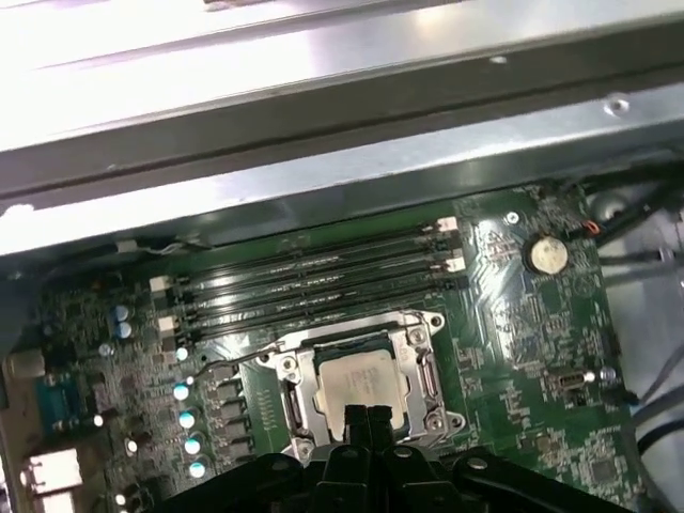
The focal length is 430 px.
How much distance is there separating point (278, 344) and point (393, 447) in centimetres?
11.7

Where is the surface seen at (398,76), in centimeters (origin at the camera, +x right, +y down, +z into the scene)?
(1.1, -3.5, 7.9)

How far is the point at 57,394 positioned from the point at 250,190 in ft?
0.67

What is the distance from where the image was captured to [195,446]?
0.714 ft

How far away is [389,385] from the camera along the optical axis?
0.22 metres

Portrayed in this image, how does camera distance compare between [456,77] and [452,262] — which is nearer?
[456,77]

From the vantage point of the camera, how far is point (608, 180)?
0.809 ft

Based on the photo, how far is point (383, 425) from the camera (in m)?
0.14

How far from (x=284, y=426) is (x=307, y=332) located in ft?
0.17

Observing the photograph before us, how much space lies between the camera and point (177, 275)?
222 millimetres

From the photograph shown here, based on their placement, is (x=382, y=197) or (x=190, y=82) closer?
(x=382, y=197)

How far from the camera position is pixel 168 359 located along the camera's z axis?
8.77 inches

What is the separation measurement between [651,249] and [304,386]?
0.715ft

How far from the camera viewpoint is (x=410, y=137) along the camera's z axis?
0.08 m

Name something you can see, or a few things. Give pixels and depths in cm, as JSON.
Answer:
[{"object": "socket", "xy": [353, 324], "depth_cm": 22.7}]

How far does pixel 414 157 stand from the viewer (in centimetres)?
8.1

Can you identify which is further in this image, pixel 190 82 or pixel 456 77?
pixel 190 82

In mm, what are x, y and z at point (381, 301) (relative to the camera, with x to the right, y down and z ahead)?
(22, 22, 227)
